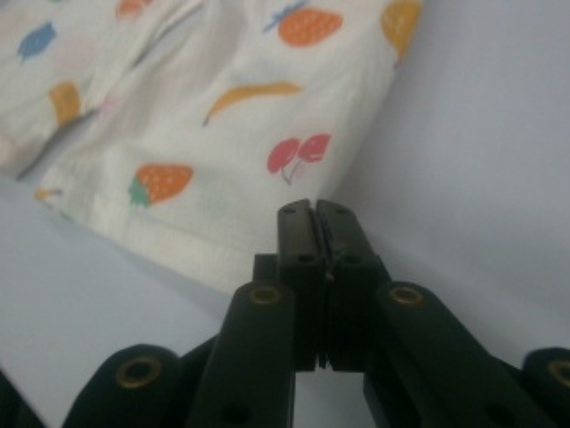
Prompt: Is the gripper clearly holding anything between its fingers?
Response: No, nothing clearly visible

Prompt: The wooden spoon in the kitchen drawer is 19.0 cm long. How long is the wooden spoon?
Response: 19.0 cm

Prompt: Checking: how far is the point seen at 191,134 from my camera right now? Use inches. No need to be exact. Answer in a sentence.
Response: It's 7 inches away.

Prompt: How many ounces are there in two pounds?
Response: There are 32 ounces in two pounds.

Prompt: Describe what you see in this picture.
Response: A black robotic gripper is pointed at a pale piece of fabric with a colourful fruit print, lying on a plain light surface.

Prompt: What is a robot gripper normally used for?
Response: It is used to grasp, hold and move objects.

